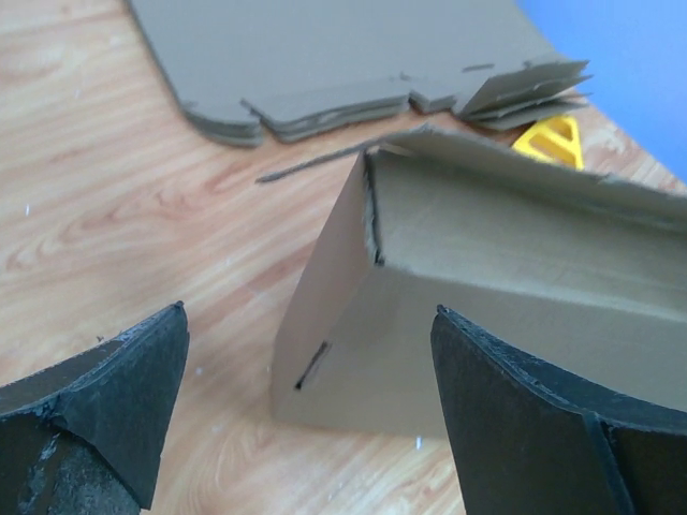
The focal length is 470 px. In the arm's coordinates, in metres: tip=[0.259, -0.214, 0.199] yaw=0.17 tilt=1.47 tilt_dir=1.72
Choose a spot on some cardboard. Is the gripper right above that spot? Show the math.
Cardboard: pixel (601, 268)
Where the gripper would land: (239, 440)
Offset right in the picture ≈ 0.119 m
Offset up in the picture ≈ 0.033 m
Picture right, in the arm's axes = (cos(yaw), sin(yaw)) = (cos(0.17), sin(0.17)) = (0.986, 0.169)
Picture up, in the arm's axes = (-sin(yaw), cos(yaw)) = (-0.169, 0.986)
Move = offset right × picture right + offset up × picture up = 0.119 × (0.986, 0.169) + 0.033 × (-0.169, 0.986) = (0.112, 0.053) m
Target = tip + move = (0.259, -0.214) + (0.112, 0.053) = (0.371, -0.161) m
Length of the move = √(0.112² + 0.053²) = 0.124 m
Lined up (within 0.02 m)? 0.124 ≥ 0.02, so no
